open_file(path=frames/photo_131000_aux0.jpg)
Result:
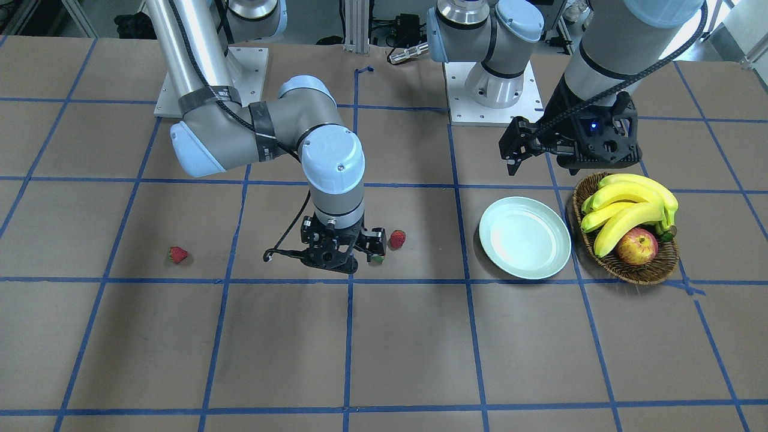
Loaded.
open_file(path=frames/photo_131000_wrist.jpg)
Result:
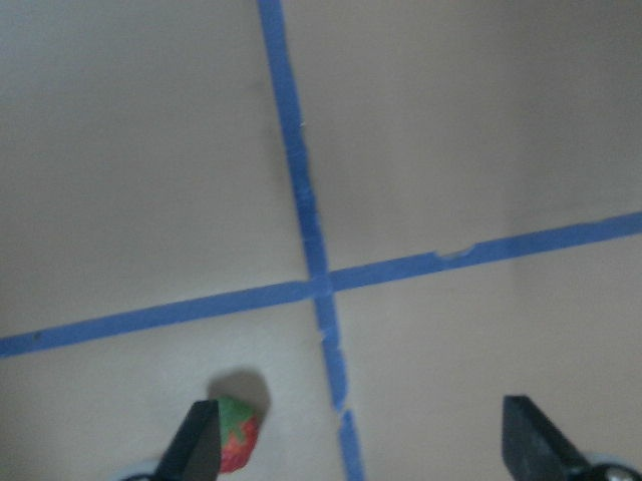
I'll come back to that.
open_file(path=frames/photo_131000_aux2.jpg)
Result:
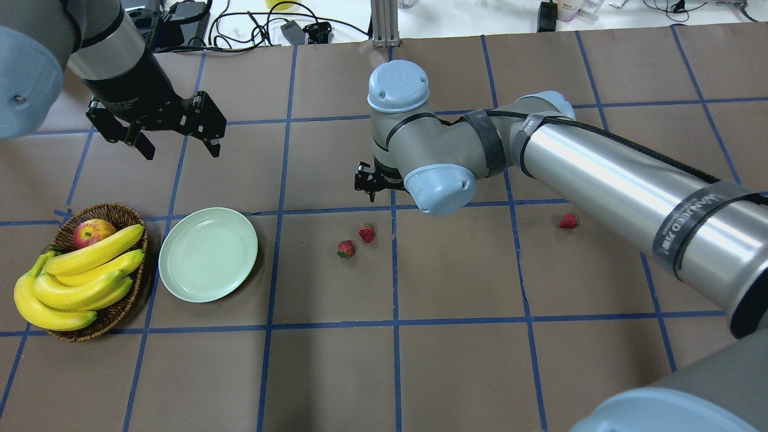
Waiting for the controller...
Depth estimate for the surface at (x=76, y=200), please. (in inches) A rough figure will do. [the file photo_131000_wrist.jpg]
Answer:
8
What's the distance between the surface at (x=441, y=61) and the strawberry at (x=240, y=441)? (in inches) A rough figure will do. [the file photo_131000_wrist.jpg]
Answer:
7
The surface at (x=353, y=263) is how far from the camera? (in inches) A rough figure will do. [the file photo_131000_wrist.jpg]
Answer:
8
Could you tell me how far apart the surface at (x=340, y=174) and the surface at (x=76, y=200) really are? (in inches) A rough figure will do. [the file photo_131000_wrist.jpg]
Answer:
5
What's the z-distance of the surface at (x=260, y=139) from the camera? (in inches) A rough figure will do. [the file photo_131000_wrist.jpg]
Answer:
8
